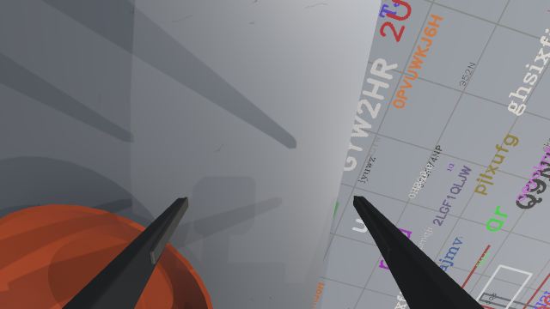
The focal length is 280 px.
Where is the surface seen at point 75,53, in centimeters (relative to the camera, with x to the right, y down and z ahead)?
(-10.2, -5.2, 14.5)

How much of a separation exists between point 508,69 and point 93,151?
0.23m

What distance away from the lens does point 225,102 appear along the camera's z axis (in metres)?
0.15

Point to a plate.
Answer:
(76, 253)

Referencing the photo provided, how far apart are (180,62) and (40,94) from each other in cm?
7.9

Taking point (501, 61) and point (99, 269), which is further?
point (99, 269)

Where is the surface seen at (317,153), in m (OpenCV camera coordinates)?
(0.024, -0.001, 0.158)

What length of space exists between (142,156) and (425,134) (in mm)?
159

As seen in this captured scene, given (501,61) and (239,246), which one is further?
(239,246)

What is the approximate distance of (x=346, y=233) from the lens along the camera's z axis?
0.581ft

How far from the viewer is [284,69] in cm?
14.5

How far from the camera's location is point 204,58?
0.473 ft

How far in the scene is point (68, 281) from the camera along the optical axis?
0.615ft

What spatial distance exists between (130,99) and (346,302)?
18.7cm

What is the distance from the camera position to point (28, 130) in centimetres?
15.9

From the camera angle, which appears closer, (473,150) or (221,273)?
(473,150)

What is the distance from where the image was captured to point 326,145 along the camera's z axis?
6.17 inches

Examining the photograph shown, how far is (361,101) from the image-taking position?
15.1 cm
